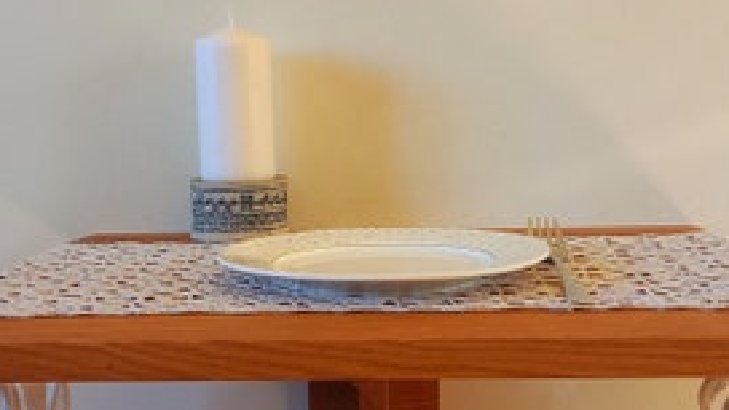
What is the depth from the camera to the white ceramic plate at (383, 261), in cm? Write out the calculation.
Opposite edges: (217, 261), (544, 261)
Actual size parallel to the image plane ≈ 19.0 cm
Size in the image = 544 - 217 = 327 px
Focal length ≈ 1010 px
Depth = focal length × actual size / size in the image = 1010 × 19.0 / 327 = 58.7 cm
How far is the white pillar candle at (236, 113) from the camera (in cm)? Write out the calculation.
Opposite edges: (232, 28), (238, 181)
Actual size parallel to the image plane ≈ 10.2 cm
Size in the image = √((238 - 232)² + (181 - 28)²) = 153 px
Depth = focal length × actual size / size in the image = 1010 × 10.2 / 153 = 67.3 cm
